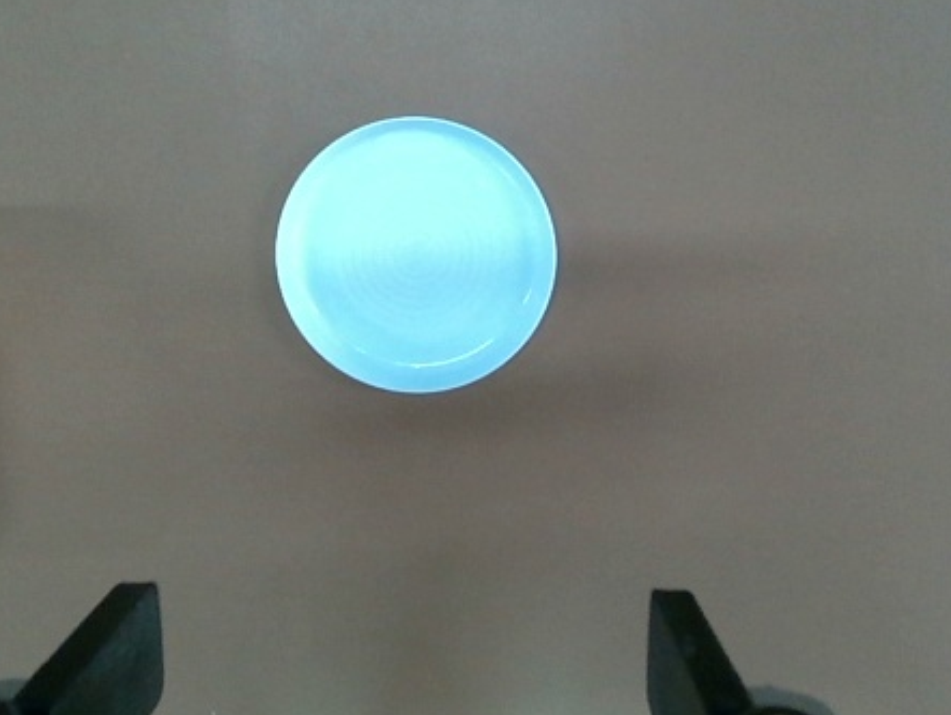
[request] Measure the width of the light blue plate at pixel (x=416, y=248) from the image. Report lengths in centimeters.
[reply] 18.3 centimeters
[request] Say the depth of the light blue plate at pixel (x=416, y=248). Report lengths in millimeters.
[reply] 562 millimeters
